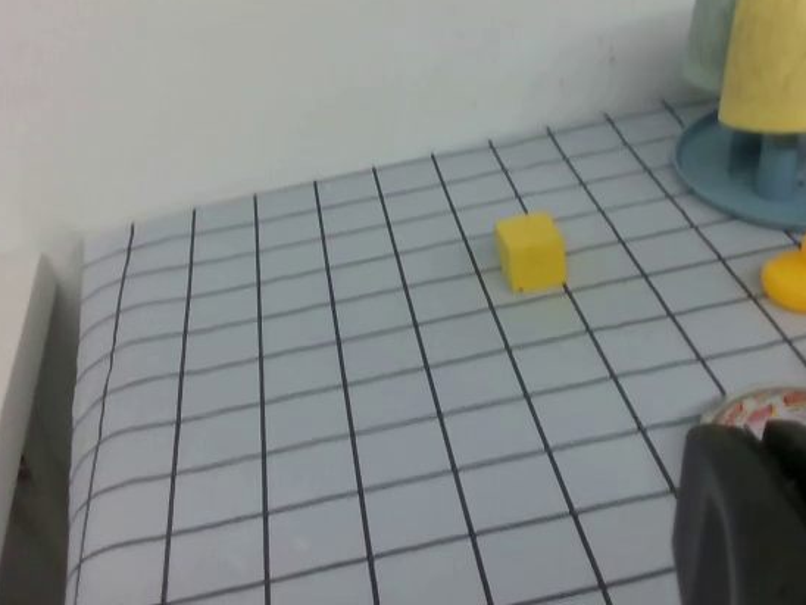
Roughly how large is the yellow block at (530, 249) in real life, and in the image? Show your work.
Real span ~ 4.6 cm
Endpoints: (524, 216), (539, 289)
Apparent span = sqrt((539 - 524)**2 + (289 - 216)**2) = 75 px
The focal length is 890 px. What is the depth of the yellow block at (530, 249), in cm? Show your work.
Depth = focal length * real span / apparent span = 890 * 4.6 / 75 = 54.6 cm
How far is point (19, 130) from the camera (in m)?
0.632
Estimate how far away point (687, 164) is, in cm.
64.8
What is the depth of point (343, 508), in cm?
43.4
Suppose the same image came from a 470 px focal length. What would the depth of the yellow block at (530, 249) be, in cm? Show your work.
Depth = focal length * real span / apparent span = 470 * 4.6 / 75 = 28.8 cm
